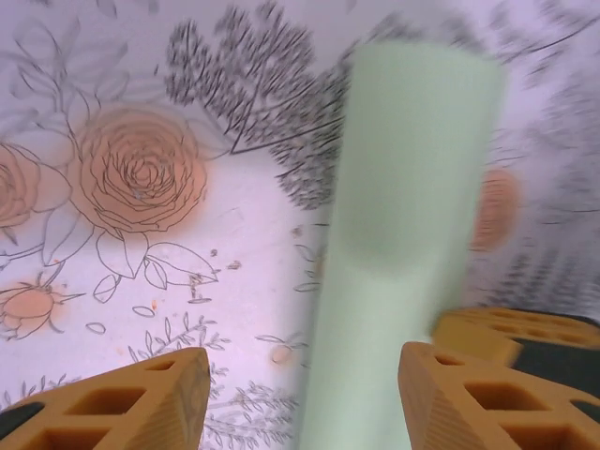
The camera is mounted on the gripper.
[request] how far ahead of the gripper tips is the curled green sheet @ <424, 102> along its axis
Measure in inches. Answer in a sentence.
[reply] Ignoring sideways offset, the curled green sheet @ <424, 102> is ahead of the fingertips along the gripper's pointing direction by 2.8 inches.
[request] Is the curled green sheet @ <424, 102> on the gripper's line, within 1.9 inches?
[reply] No.
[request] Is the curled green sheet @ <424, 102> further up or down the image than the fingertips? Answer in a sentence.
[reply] The curled green sheet @ <424, 102> is further up in the image.
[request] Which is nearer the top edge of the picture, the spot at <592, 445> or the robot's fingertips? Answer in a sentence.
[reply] The robot's fingertips are closer to the top edge than the spot at <592, 445>.
